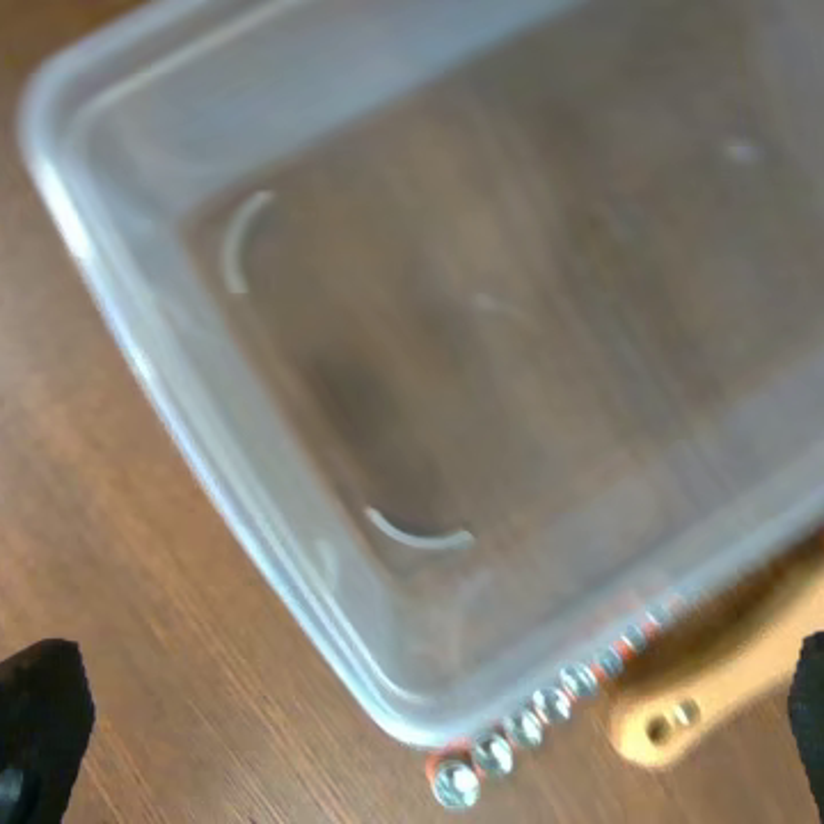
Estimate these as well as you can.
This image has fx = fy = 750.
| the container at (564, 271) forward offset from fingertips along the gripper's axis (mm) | 210 |
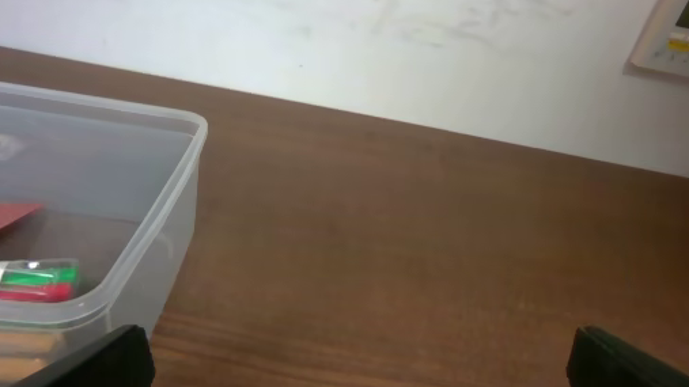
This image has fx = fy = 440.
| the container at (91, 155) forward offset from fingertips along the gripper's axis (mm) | 231 |
